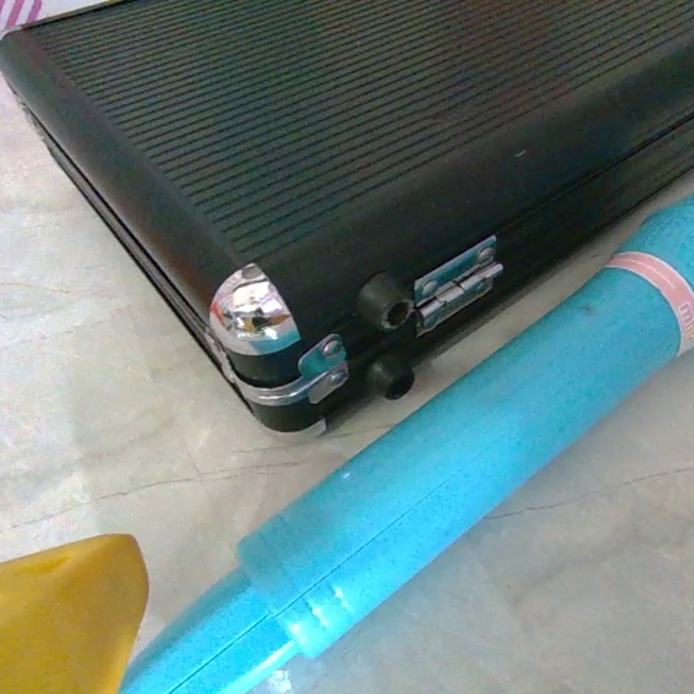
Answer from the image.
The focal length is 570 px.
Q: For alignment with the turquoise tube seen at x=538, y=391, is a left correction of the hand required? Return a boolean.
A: False
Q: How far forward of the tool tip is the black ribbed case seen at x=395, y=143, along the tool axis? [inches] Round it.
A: 4
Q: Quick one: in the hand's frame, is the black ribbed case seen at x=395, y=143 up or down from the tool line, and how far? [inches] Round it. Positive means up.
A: 2
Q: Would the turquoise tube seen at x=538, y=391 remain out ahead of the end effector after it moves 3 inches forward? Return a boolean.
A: False
